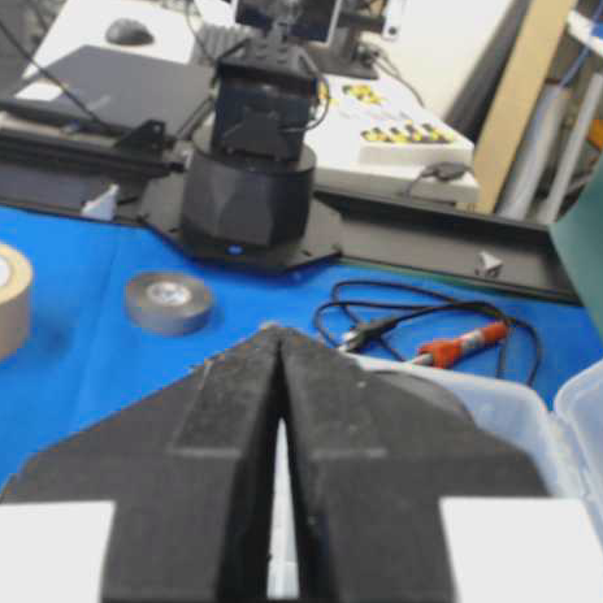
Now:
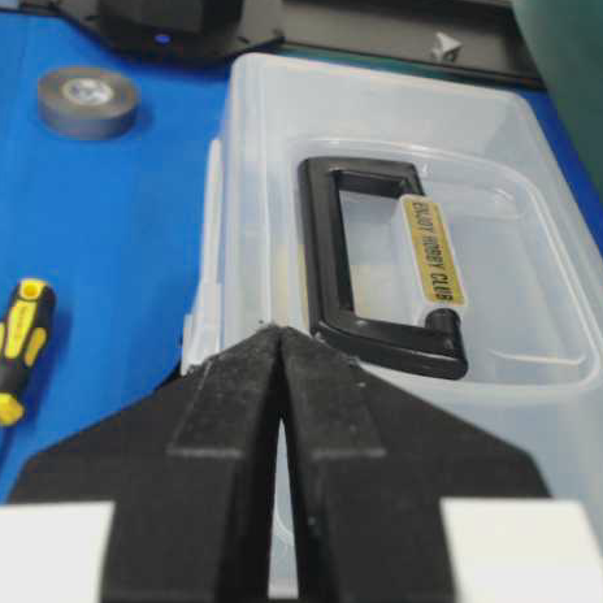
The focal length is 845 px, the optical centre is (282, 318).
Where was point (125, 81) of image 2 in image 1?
[201, 285]
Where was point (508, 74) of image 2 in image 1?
[547, 291]
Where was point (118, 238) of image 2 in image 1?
hidden
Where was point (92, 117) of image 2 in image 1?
[172, 316]
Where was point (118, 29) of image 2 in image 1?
[197, 241]
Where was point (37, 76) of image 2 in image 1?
[124, 278]
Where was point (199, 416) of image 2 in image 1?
on the gripper
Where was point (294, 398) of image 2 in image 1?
on the gripper
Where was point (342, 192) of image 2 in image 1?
hidden
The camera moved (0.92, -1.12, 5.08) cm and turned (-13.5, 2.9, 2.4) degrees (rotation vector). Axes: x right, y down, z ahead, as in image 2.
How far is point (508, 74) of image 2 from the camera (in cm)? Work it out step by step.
Same point in image 1: (547, 291)
Lens distortion: small
Without the rotation = (547, 291) rotated by (13.5, -2.9, -2.4) degrees = (504, 78)
Disparity in x = 504 - 508 = -4 px, too small to triangulate
Estimated depth ≈ 77.3 cm
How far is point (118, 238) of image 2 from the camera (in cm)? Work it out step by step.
Same point in image 1: hidden, so can't triangulate
Estimated depth ≈ 51.9 cm
